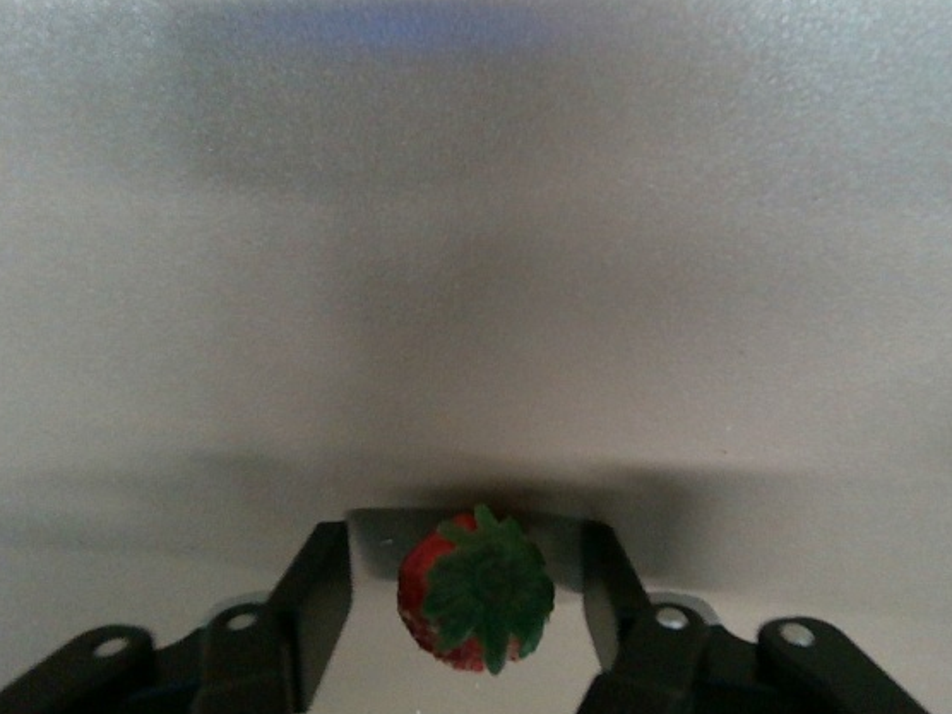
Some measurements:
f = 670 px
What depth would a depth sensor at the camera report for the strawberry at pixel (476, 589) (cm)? 12.8 cm
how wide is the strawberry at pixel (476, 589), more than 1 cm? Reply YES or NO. YES
